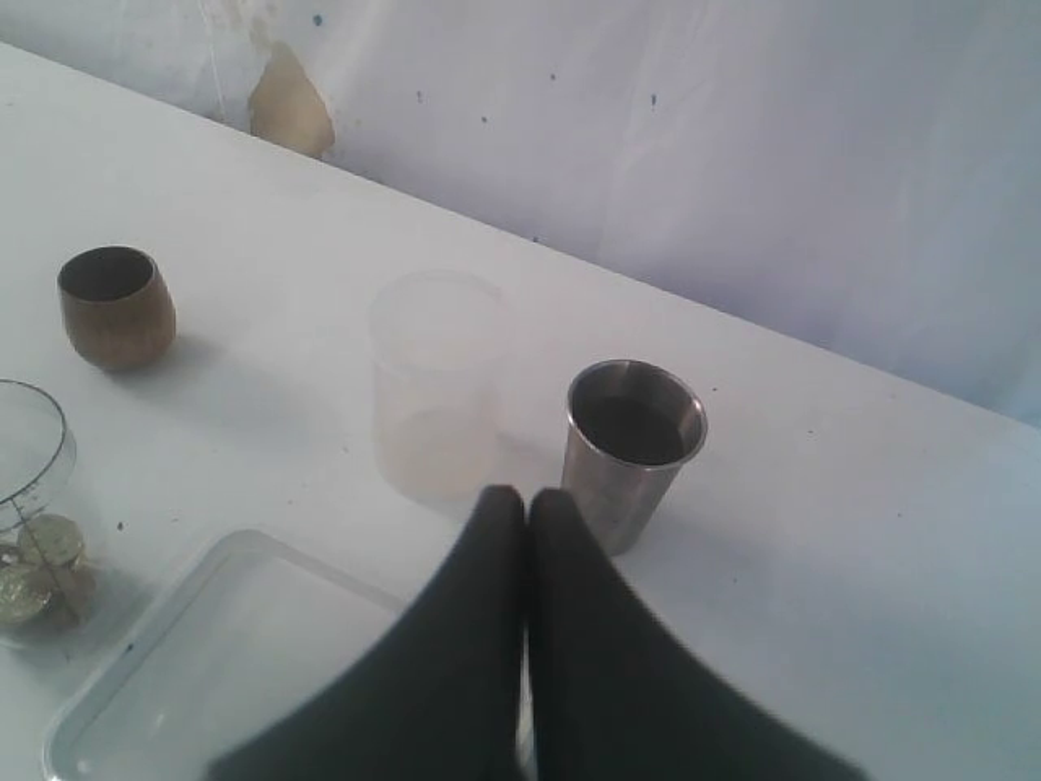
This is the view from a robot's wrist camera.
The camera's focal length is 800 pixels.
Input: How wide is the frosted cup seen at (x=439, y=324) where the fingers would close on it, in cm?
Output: 8 centimetres
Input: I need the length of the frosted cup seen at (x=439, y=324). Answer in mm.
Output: 165 millimetres
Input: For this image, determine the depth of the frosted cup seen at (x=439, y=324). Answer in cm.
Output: 55 centimetres
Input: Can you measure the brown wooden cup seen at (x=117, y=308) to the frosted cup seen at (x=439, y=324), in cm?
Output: 24 centimetres
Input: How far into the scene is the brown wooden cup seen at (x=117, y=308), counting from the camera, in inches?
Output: 23 inches
